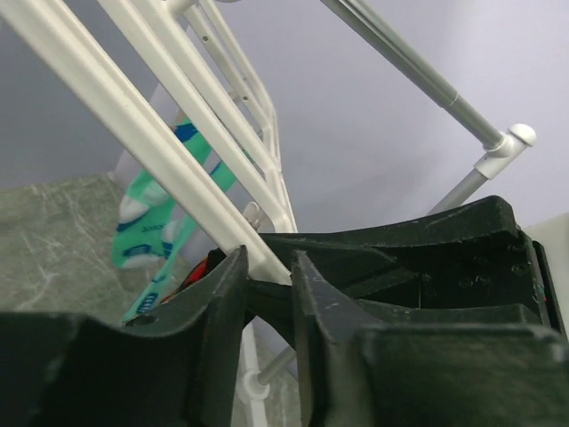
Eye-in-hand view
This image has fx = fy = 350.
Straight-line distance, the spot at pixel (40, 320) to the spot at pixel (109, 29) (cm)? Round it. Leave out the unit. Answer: 66
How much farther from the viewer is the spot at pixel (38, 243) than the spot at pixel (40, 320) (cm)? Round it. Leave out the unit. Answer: 56
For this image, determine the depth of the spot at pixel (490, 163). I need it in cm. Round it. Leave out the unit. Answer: 38
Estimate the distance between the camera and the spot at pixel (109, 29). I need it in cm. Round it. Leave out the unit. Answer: 56
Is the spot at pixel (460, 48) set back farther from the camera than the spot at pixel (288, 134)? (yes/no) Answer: No
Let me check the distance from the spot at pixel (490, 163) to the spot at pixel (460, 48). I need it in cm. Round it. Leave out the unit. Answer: 24
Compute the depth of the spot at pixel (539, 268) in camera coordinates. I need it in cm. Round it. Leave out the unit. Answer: 14
